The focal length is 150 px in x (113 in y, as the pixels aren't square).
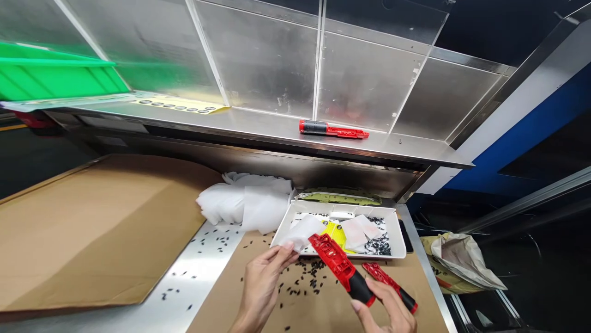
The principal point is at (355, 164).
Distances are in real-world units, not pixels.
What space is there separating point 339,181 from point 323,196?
0.665ft

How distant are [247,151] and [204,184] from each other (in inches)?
8.63

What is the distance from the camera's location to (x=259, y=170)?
23.11 inches

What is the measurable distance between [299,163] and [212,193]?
298mm

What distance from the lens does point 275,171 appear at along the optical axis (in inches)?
23.25

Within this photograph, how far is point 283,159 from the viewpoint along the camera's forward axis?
54.3 centimetres

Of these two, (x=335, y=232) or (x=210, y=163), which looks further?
(x=210, y=163)

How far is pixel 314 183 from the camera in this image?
695mm

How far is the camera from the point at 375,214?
0.62 m

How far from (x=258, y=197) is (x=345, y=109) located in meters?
0.46

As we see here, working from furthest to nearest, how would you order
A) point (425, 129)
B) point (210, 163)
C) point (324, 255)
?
point (210, 163) → point (425, 129) → point (324, 255)

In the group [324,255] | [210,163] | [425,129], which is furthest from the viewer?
[210,163]

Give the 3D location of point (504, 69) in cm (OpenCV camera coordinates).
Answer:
(32.1, -27.3, 32.5)

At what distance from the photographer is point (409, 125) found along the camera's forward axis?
0.44 meters

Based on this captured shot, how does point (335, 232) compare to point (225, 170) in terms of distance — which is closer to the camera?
point (335, 232)

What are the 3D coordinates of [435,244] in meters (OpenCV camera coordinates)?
(0.380, 0.496, 0.718)

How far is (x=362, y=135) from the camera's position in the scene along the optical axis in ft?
1.16

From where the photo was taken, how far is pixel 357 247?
1.520ft

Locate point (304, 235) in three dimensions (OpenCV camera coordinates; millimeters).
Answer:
(-94, 170, 276)

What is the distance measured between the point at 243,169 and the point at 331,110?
46.8 centimetres

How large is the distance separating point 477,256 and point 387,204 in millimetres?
645

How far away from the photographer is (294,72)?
0.33 meters
